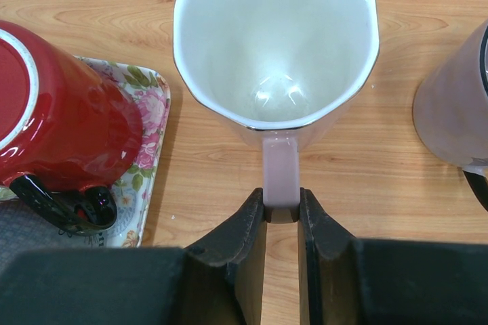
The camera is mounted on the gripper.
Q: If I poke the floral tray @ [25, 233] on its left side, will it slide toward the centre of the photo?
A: Yes
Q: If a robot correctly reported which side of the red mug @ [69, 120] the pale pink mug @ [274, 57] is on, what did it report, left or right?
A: Right
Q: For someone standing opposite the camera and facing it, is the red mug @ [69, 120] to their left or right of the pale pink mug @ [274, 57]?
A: Right
